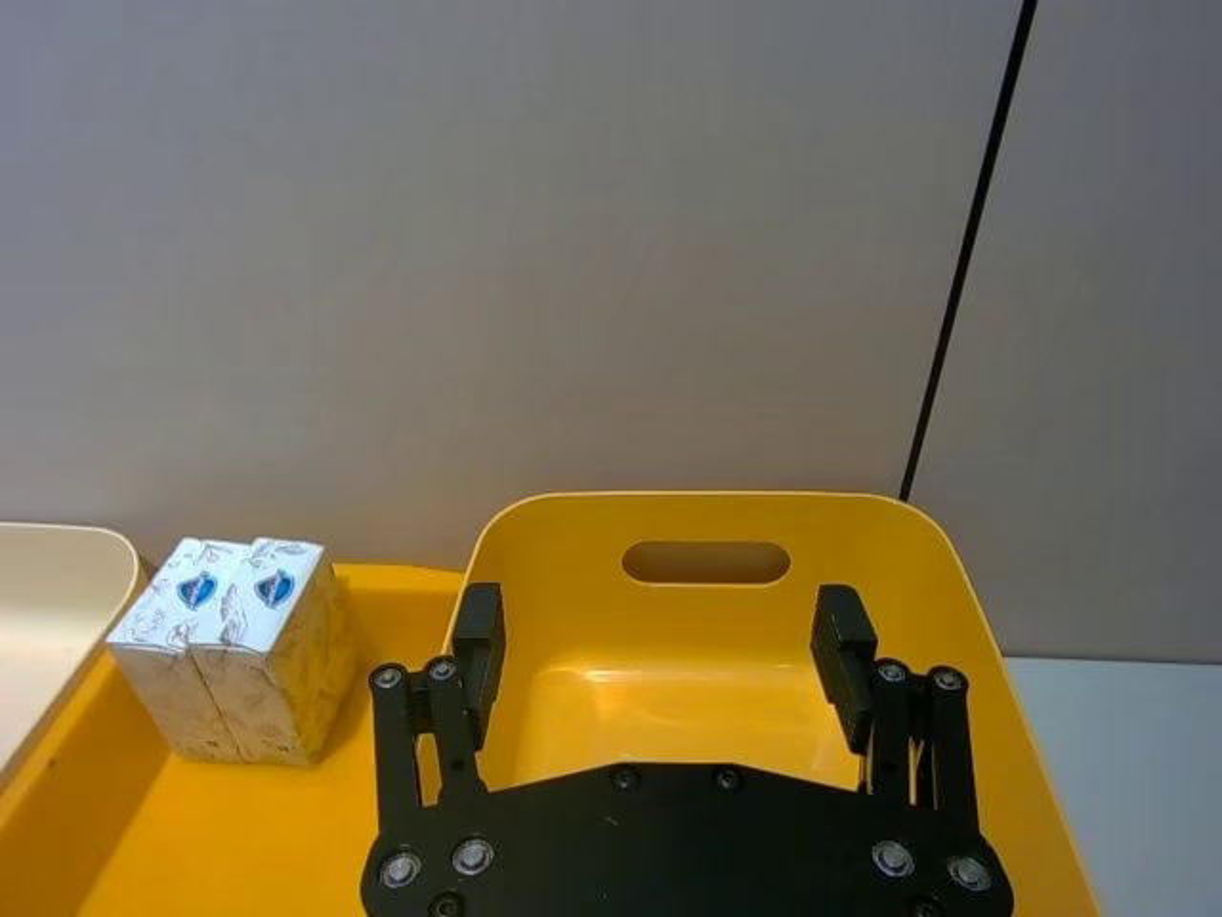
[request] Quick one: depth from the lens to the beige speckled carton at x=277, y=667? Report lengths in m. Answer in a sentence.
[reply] In camera coordinates, the beige speckled carton at x=277, y=667 has a depth of 0.315 m.
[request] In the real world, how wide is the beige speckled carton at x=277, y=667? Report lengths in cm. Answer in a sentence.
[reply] The span of the beige speckled carton at x=277, y=667 from edge to edge is 7.1 cm.
